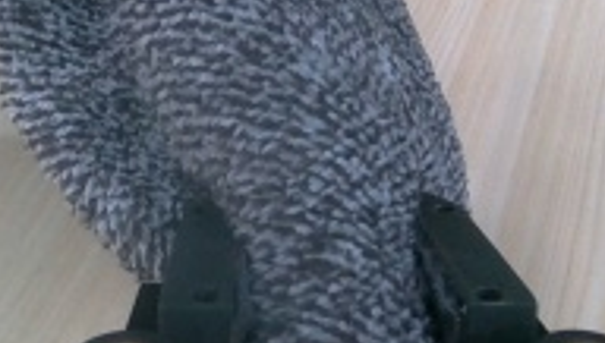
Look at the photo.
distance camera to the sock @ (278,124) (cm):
9.8
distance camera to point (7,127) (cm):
17.1
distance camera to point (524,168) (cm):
22.0
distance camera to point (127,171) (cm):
10.4
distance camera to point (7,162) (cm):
16.6
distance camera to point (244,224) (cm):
9.3
